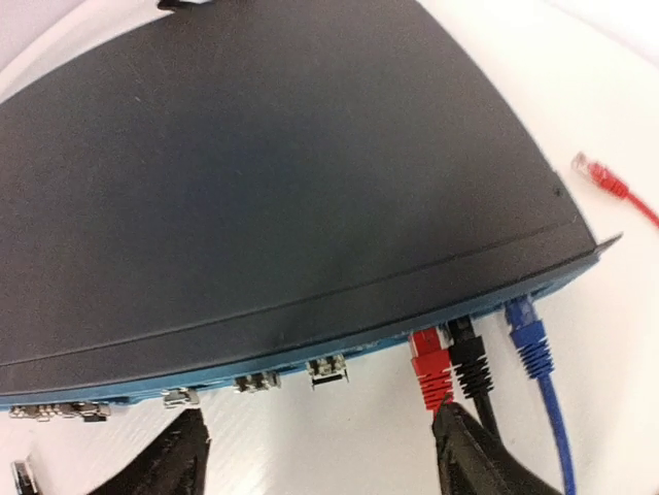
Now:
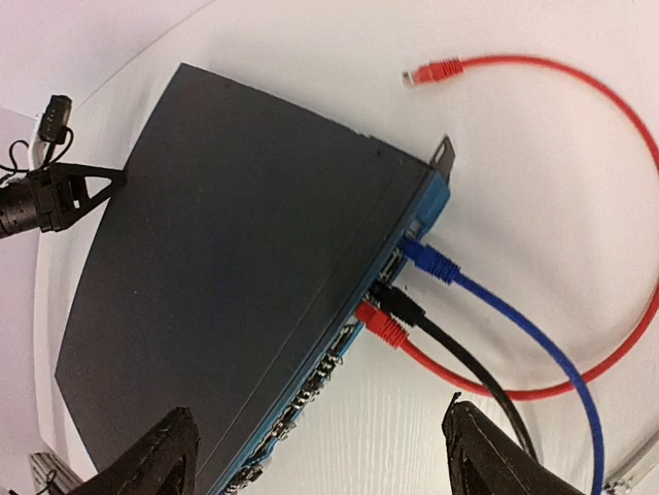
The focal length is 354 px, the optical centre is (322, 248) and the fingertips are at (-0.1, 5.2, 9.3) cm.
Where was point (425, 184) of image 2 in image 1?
[584, 260]
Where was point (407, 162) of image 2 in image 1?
[578, 225]
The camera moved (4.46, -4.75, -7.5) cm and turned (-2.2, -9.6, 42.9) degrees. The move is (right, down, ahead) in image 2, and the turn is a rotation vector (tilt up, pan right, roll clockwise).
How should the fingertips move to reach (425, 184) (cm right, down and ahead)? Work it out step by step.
Same point in image 1: (584, 260)
Lens distortion: too large to triangulate
Estimated depth ≈ 17.3 cm
Right of the camera ≈ 5.3 cm
Down from the camera ≈ -3.3 cm
From the fingertips = (right, down, depth) - fingertips = (5.3, -3.3, 17.3) - (-0.1, 5.2, 9.3) = (5.4, -8.5, 8.0) cm
Would the fingertips close on that exact spot? no
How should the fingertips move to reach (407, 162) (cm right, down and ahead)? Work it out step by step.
Same point in image 1: (578, 225)
Lens distortion: too large to triangulate
Estimated depth ≈ 17.9 cm
Right of the camera ≈ 4.5 cm
Down from the camera ≈ -4.5 cm
From the fingertips = (right, down, depth) - fingertips = (4.5, -4.5, 17.9) - (-0.1, 5.2, 9.3) = (4.6, -9.7, 8.6) cm
Would the fingertips close on that exact spot? no
